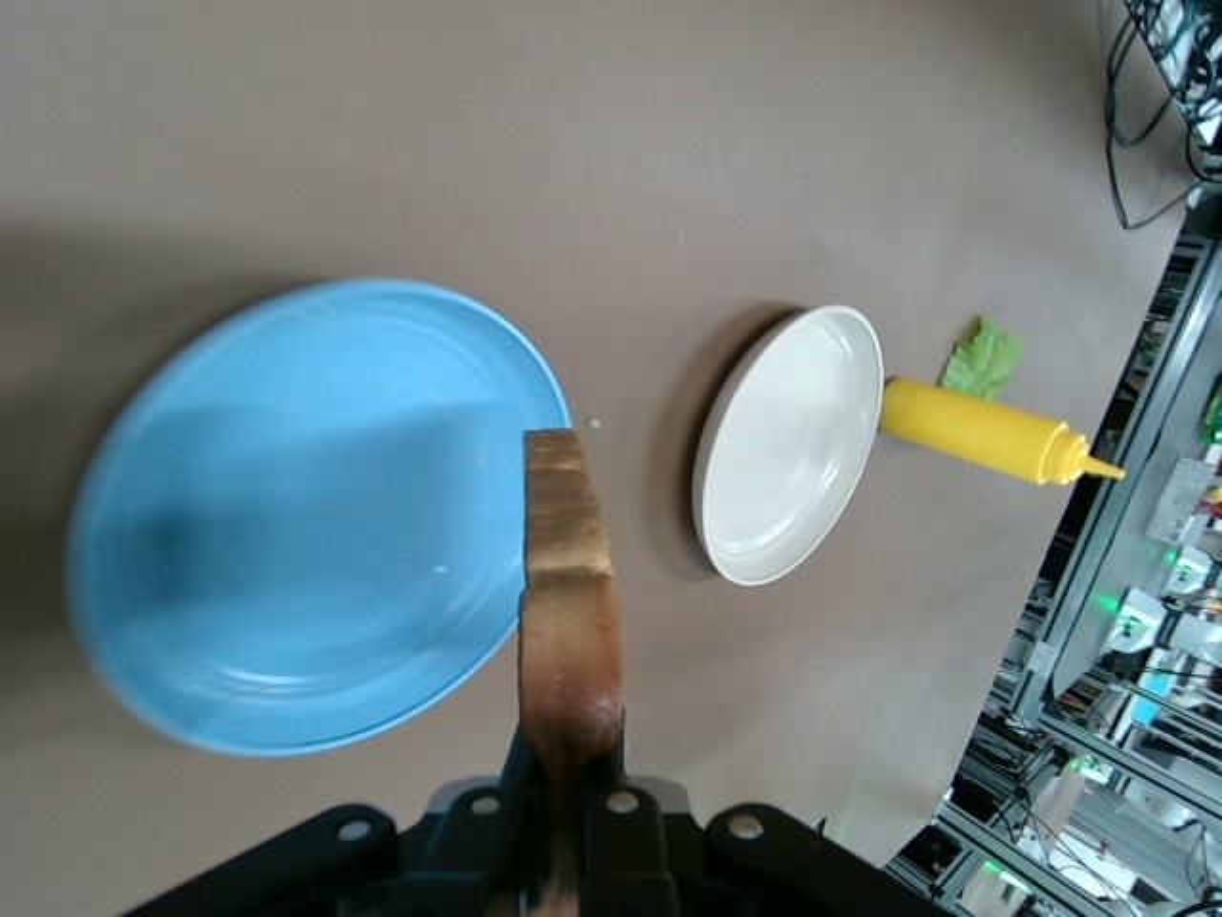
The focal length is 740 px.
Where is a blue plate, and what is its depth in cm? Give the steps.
Position in the image: (294, 539)
Endpoints: (244, 753), (371, 281)
Size in pixels = √((371 - 244)² + (753 - 281)²) = 489 px
Real size ≈ 19.1 cm
Depth = focal length · real size / size in pixels = 740 · 19.1 / 489 = 28.9 cm
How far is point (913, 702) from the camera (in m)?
1.030
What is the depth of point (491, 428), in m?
0.343
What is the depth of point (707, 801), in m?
0.668
